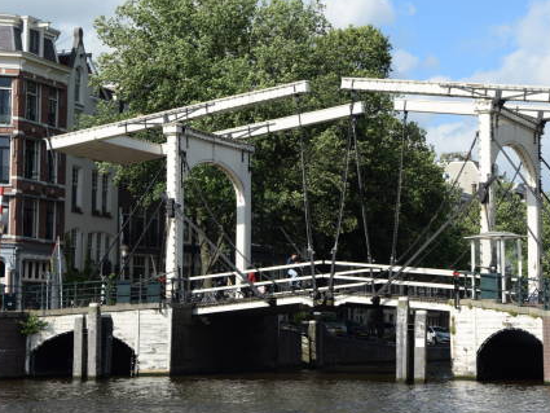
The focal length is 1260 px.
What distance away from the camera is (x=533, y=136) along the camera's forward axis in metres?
33.4

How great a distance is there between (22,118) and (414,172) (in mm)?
14453

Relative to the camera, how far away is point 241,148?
122ft

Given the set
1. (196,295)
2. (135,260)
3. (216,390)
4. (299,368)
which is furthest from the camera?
(135,260)

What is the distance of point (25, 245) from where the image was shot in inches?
1792

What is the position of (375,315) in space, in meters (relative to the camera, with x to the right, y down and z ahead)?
(4.23, 4.55, 52.93)

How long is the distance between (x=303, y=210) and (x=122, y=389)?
14719 millimetres

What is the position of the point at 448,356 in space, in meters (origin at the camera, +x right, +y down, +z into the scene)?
(7.69, 6.66, 55.98)

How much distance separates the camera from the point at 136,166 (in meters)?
43.8

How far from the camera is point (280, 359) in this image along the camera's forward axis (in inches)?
1635

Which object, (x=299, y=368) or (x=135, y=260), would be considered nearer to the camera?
(x=299, y=368)

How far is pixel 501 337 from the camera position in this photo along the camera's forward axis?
113ft

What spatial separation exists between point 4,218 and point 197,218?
7.05 m

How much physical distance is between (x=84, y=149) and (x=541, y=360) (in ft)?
47.7

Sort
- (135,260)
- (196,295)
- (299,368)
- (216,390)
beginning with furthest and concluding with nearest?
(135,260) → (299,368) → (196,295) → (216,390)

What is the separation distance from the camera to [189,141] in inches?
1374

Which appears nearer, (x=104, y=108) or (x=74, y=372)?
(x=74, y=372)

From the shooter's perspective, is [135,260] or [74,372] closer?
[74,372]

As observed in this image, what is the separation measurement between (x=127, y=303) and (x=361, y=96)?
47.8ft

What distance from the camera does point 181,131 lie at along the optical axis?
34.4 meters

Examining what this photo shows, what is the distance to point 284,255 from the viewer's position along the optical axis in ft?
168

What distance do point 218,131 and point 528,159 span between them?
37.5 feet

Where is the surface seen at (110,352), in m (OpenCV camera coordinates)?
(-4.44, 3.95, 34.43)
